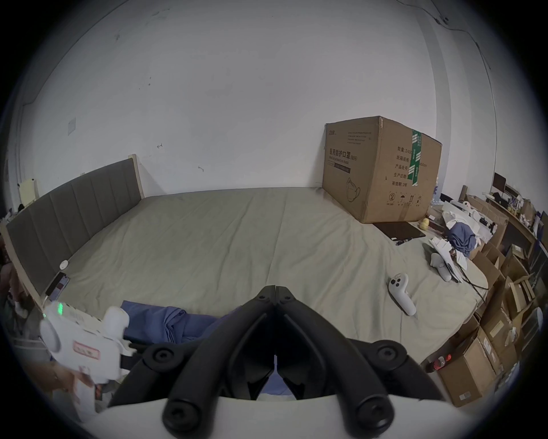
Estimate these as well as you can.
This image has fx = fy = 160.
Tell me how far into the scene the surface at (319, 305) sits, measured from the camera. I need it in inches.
13.2 in
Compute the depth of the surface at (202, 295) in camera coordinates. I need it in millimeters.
352 mm
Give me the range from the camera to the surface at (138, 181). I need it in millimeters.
1019 mm
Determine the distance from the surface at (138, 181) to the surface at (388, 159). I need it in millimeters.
1692 mm
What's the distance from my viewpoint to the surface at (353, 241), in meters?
0.568 m
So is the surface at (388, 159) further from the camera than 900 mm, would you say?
No
